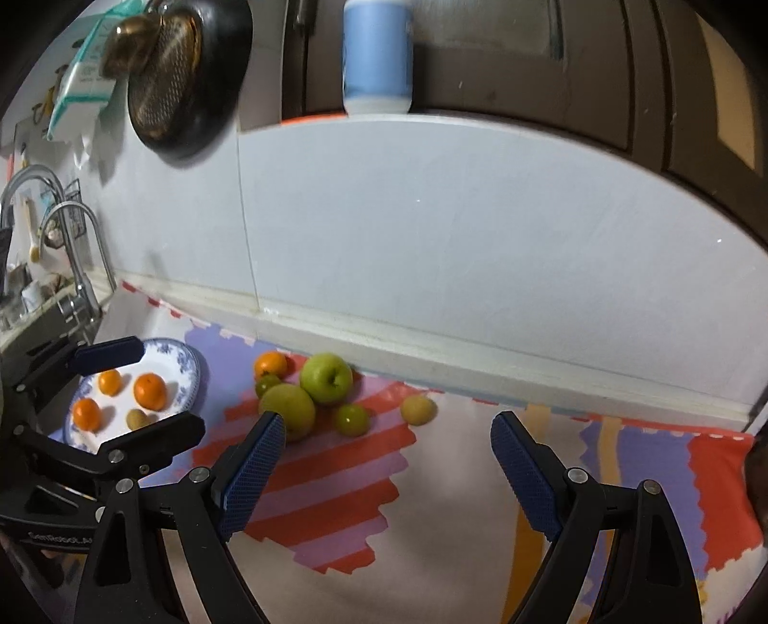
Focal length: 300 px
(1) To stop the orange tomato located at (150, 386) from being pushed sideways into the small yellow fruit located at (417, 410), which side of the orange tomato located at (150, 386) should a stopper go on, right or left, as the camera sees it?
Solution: Right
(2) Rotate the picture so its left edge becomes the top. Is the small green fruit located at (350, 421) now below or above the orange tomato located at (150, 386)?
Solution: Below
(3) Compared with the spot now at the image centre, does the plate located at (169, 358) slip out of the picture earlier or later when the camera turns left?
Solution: Later
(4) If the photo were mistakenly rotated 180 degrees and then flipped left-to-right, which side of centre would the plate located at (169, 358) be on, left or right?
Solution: Left
